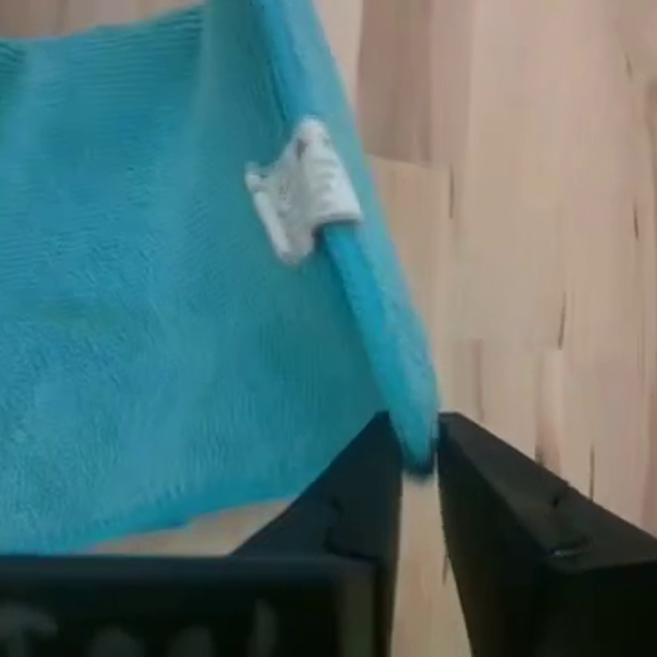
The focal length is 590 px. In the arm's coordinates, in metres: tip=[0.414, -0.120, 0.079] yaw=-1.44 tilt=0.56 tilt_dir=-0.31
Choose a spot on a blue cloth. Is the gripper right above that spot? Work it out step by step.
Blue cloth: at (73, 376)
Where the gripper would land: (339, 425)
Offset right in the image ≈ -0.075 m
Offset up in the image ≈ 0.014 m
Image right, in the arm's axes = (cos(yaw), sin(yaw)) = (cos(-1.44), sin(-1.44)) = (0.130, -0.991)
Image up, in the arm's axes = (-sin(yaw), cos(yaw)) = (0.991, 0.130)
Move = offset right × image right + offset up × image up = -0.075 × (0.130, -0.991) + 0.014 × (0.991, 0.130) = (0.004, 0.076) m
New position = tip + move = (0.414, -0.120) + (0.004, 0.076) = (0.418, -0.044) m
Distance to move = √(0.004² + 0.076²) = 0.076 m
Lined up (within 0.02 m)? 0.076 ≥ 0.02, so no
